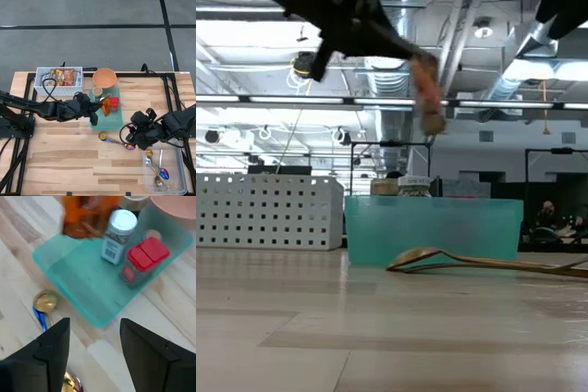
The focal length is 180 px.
**Question:** Is the separation between the red-lidded jar located at [143, 256] and the tool tip below 10cm? (Y/N)
**Answer:** N

**Question:** What left-right and up-down translation of the end effector aligns it with the white-lidded jar located at [116, 228], leaving depth alone? (Unit: cm)
**Answer:** right: 4.9cm, up: 5.5cm

**Question:** How far ahead, along the approach direction, is the white-lidded jar located at [116, 228] from the gripper fingers? (Unit: cm)
**Answer:** ~21.3cm

